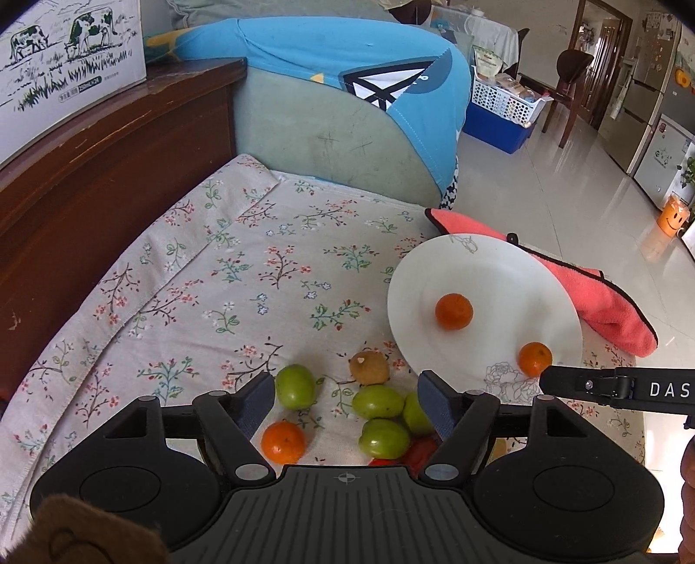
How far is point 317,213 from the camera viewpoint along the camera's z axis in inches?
15.53

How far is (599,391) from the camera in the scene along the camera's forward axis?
0.135 metres

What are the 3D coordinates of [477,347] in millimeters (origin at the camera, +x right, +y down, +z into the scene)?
(116, 43, 276)

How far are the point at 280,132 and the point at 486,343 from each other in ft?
1.252

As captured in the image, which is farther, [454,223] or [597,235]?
[597,235]

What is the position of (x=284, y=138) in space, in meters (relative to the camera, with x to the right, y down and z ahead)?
(-0.091, -0.232, 0.418)

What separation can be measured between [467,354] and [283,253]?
210 mm

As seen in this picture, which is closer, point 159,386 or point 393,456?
point 393,456

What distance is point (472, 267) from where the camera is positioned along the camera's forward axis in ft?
1.080

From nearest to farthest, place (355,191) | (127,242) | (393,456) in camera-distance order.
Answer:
(393,456), (127,242), (355,191)

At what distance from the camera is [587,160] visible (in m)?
1.851

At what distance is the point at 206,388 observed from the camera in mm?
231

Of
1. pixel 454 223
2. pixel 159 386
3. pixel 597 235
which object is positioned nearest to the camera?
pixel 159 386

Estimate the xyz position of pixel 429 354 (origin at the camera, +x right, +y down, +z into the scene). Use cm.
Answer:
(6.8, 4.5, 26.4)

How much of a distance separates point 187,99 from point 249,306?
0.788 ft

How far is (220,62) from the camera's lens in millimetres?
308

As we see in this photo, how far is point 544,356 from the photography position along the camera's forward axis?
0.790ft

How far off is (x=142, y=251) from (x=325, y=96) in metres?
0.288

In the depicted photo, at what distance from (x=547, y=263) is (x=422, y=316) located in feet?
0.576

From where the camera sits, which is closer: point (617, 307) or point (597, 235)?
point (617, 307)

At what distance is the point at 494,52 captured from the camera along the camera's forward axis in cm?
161.8

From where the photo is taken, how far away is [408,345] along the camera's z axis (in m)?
0.266

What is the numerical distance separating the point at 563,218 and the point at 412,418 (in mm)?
1342
